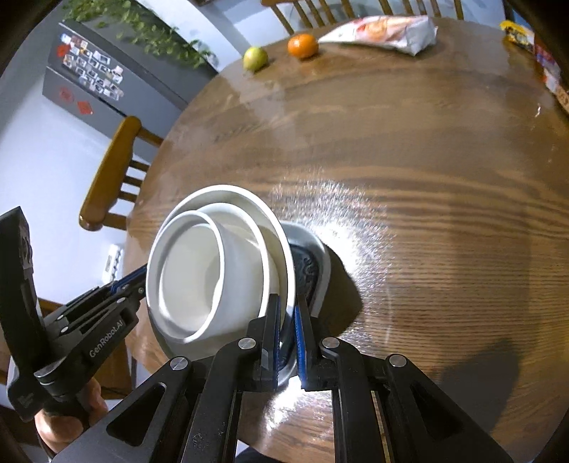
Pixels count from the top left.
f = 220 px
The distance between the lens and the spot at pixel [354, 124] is 0.218 meters.
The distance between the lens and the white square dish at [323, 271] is 0.169 meters.
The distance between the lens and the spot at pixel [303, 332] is 0.085 meters.
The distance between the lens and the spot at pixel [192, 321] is 0.150 meters.
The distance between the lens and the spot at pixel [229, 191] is 0.139 meters.
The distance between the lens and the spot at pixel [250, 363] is 0.072 meters.
